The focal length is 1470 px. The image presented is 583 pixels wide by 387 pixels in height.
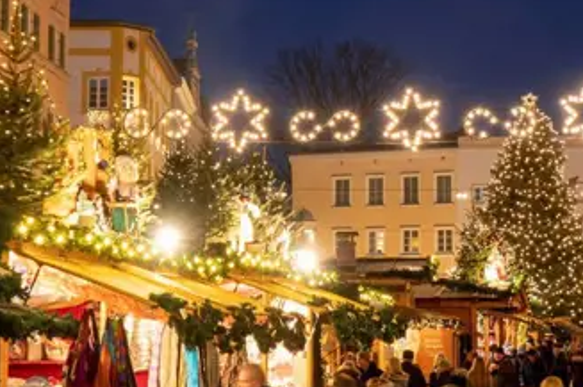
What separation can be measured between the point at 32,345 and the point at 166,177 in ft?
68.1

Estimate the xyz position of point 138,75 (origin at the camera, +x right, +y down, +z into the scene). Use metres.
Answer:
(-5.83, -4.48, 56.17)

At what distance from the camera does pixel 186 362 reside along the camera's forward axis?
1600cm

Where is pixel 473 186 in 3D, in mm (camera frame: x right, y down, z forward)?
(9087, -353, 73366)

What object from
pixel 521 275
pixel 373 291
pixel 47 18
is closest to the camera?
pixel 373 291

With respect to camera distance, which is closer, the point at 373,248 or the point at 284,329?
the point at 284,329

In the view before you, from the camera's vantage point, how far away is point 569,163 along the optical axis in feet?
252

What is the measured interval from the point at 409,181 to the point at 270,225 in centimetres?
4353

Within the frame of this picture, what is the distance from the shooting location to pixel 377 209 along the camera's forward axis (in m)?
75.4

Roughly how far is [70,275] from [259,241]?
1391cm

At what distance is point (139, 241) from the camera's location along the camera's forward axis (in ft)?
60.8

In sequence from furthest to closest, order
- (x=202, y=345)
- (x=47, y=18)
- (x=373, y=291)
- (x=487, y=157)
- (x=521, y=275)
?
(x=487, y=157)
(x=521, y=275)
(x=47, y=18)
(x=373, y=291)
(x=202, y=345)

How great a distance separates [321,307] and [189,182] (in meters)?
15.7

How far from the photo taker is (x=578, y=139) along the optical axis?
73.9 metres

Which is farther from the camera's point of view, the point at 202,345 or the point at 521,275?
the point at 521,275

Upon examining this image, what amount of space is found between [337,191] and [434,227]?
551 cm

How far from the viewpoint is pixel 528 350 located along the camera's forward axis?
41210mm

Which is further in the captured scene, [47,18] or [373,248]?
[373,248]

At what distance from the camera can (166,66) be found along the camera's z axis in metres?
64.1

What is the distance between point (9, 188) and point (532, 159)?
153 ft

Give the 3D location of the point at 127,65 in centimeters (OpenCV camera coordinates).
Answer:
(-622, -488, 5608)

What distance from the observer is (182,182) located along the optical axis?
36.7 m

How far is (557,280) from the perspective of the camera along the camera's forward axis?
6008cm
